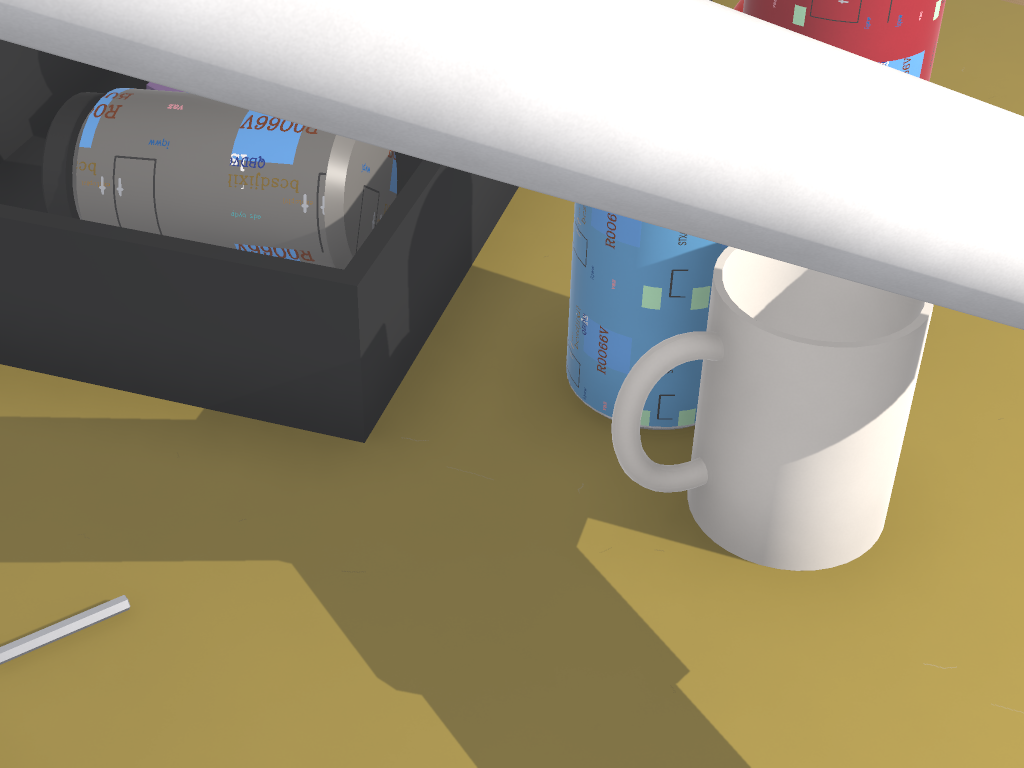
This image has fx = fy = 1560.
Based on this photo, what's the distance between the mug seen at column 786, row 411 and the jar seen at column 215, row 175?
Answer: It's about 0.263m.
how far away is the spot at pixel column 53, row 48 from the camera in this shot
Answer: About 0.293m from the camera.
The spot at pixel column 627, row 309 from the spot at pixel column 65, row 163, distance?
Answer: Straight line: 0.253m.
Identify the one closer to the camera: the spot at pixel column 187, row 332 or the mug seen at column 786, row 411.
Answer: The mug seen at column 786, row 411 is nearer the lens.
